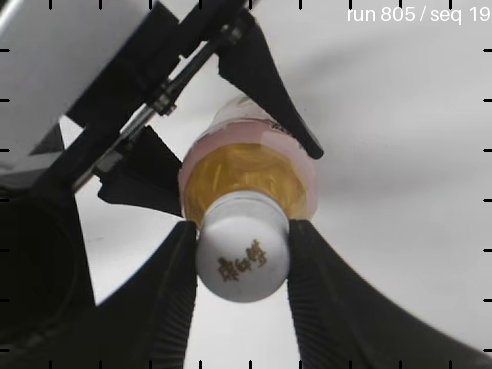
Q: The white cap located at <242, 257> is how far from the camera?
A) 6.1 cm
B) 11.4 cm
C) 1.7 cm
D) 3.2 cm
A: B
